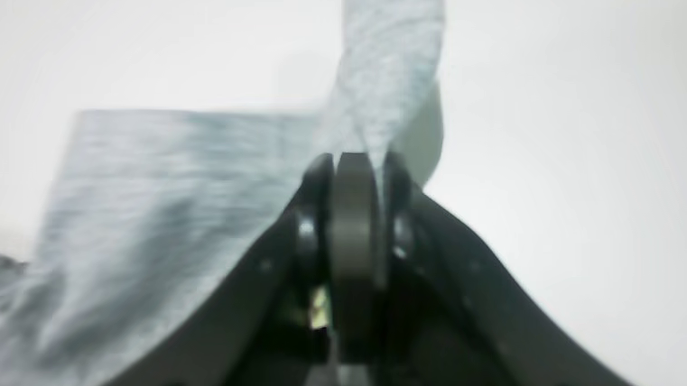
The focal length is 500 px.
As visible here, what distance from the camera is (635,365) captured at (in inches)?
5.26

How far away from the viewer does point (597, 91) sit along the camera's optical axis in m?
0.151

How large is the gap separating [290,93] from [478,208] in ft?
0.239

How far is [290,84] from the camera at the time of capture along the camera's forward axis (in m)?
0.170

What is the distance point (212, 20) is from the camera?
181mm

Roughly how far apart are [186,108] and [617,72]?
14.1 cm

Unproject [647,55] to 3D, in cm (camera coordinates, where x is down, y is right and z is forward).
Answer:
(-4.4, 9.7, 15.0)

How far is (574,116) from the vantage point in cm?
15.1

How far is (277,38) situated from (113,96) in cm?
6.0

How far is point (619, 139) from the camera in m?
0.147

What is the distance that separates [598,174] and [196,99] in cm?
13.3

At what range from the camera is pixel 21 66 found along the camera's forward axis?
191 mm

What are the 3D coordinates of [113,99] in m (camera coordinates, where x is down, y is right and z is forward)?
(-0.032, -0.078, 0.181)

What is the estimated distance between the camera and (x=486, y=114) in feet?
0.515

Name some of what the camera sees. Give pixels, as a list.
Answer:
- sleeve fabric (391,44)
